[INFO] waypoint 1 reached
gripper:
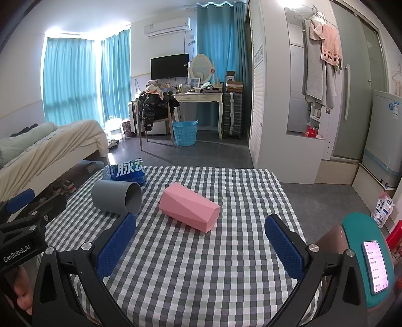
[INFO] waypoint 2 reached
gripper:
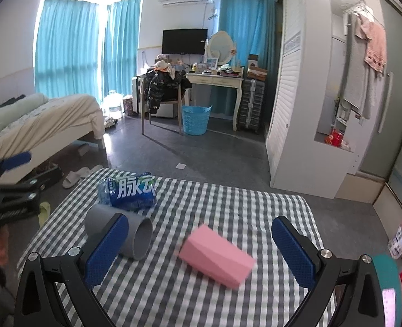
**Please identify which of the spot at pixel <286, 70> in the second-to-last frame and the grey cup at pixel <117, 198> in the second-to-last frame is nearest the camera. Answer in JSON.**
{"estimate": "grey cup at pixel <117, 198> in the second-to-last frame"}

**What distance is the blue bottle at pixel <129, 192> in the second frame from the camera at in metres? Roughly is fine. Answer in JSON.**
{"estimate_m": 0.3}

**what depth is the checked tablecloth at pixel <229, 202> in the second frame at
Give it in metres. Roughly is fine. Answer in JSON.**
{"estimate_m": 0.4}

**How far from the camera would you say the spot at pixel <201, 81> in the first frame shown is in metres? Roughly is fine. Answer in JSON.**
{"estimate_m": 2.3}

